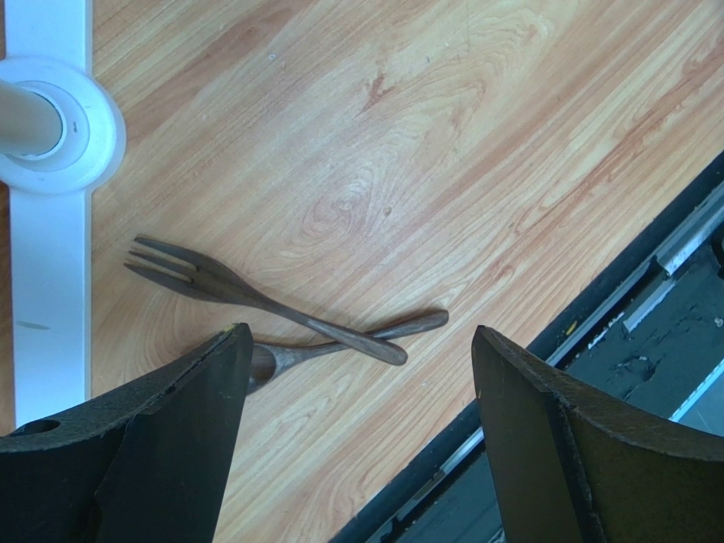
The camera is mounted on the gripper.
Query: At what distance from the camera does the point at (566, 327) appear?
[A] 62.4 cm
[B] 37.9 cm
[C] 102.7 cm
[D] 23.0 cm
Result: [B]
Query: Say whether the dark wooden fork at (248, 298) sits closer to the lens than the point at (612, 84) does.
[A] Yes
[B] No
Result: [A]
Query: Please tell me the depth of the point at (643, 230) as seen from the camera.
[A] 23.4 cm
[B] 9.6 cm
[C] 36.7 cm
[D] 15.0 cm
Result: [C]
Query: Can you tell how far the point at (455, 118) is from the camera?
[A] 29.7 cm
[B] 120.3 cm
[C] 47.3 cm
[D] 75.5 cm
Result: [A]
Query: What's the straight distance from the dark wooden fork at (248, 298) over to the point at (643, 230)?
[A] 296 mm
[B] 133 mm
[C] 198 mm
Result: [A]
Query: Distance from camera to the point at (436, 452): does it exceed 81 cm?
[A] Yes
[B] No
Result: [B]
